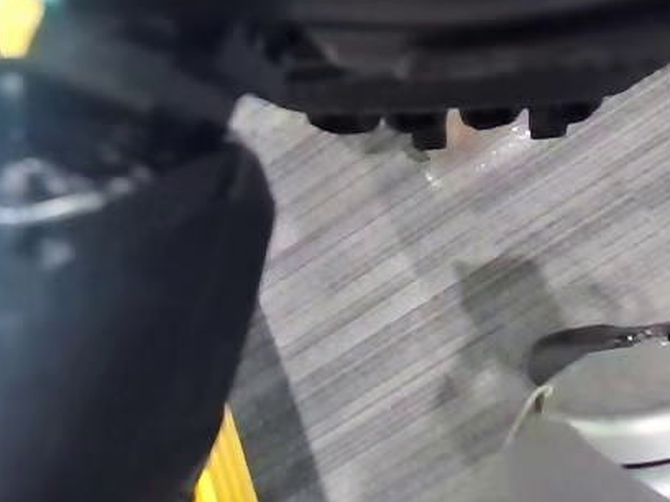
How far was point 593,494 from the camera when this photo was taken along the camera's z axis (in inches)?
6.43

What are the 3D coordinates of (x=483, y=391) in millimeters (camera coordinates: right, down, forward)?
(167, 158, 556)

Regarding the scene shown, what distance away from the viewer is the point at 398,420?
59.4 cm

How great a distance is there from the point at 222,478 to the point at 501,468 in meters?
0.332

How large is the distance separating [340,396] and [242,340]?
0.581 meters

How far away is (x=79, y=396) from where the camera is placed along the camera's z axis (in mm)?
49

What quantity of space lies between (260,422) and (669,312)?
497 millimetres

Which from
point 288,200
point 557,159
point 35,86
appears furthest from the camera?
point 288,200

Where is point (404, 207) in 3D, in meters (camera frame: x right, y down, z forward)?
(0.089, -0.053, 0.620)

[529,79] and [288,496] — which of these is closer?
[529,79]

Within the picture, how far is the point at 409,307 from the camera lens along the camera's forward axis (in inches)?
23.72

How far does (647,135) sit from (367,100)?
1.890 feet

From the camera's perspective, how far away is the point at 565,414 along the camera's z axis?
245mm

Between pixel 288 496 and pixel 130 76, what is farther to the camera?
pixel 288 496

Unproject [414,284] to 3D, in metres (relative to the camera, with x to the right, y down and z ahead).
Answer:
(0.098, 0.043, 0.603)

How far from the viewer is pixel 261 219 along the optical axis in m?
0.067

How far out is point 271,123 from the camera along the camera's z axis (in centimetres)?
71.8

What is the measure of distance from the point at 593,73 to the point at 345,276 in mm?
587

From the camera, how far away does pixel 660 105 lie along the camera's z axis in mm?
510

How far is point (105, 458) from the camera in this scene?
55 millimetres

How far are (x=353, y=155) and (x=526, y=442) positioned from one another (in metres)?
0.500

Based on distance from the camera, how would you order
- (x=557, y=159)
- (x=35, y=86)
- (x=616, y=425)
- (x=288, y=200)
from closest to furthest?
(x=35, y=86), (x=616, y=425), (x=557, y=159), (x=288, y=200)

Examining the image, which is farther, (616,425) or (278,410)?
(278,410)
